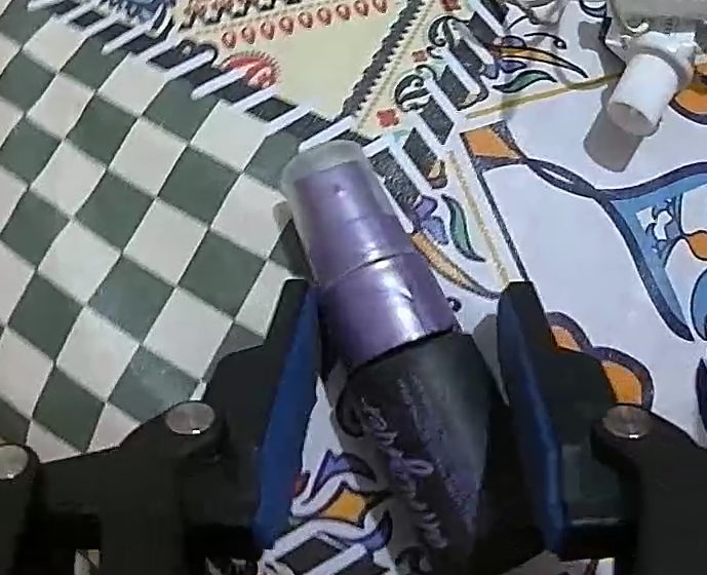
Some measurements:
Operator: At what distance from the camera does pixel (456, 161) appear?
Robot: About 140 millimetres.
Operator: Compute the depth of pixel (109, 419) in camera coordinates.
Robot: About 124 millimetres.
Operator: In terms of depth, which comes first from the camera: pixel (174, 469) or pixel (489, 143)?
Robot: Pixel (174, 469).
